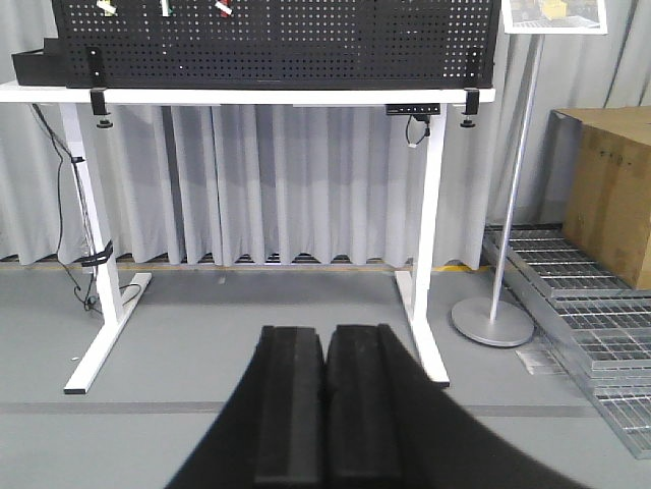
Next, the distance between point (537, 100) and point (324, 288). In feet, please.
3.8

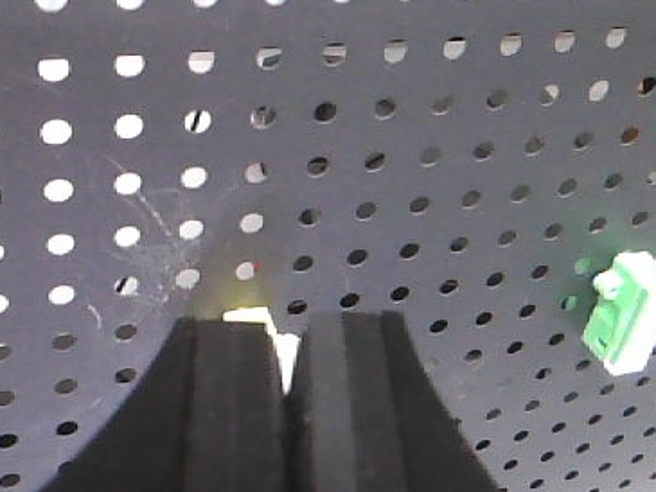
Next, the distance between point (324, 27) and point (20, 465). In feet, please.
0.5

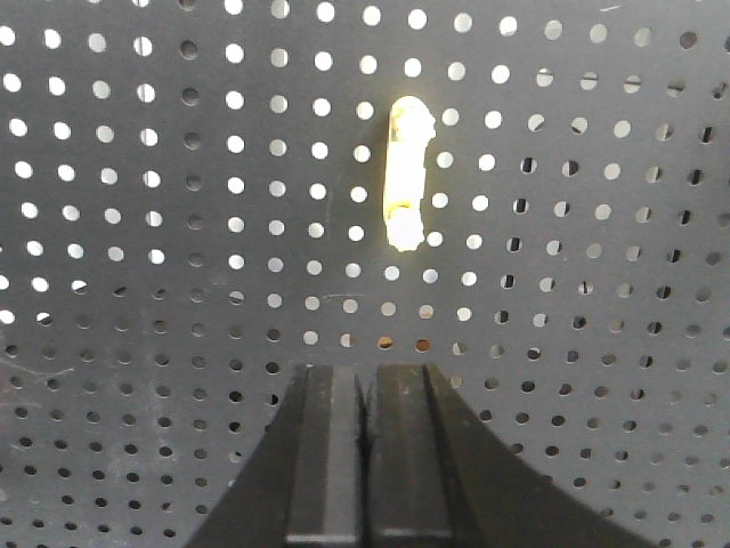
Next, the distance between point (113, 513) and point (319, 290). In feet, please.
0.5

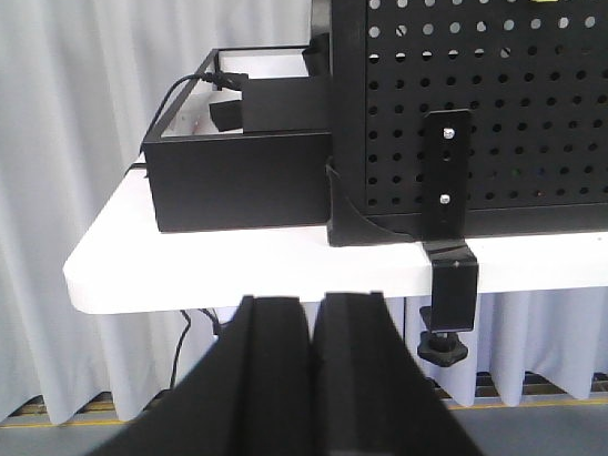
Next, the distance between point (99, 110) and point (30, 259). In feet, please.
1.2

